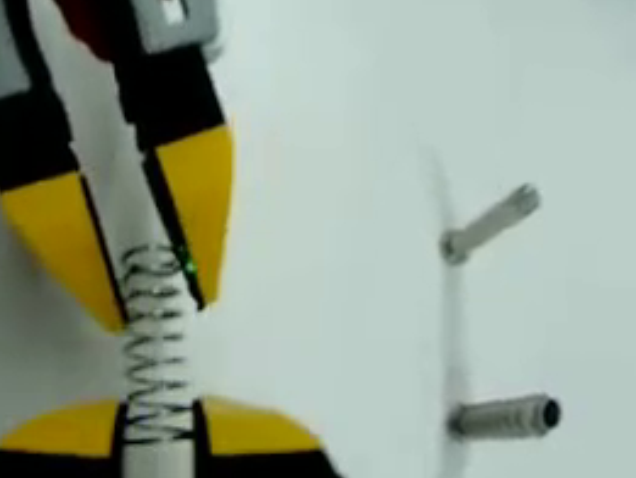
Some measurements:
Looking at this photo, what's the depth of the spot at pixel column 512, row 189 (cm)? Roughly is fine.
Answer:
27 centimetres.
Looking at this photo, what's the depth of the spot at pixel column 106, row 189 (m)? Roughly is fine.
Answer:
0.19 metres.
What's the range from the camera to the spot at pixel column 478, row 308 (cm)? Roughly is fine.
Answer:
23 centimetres.
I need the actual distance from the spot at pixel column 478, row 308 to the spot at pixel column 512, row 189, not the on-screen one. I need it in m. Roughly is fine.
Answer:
0.07 metres.
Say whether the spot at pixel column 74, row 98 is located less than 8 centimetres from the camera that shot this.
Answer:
Nope.
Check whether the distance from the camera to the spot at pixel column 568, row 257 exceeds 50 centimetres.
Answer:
Nope.
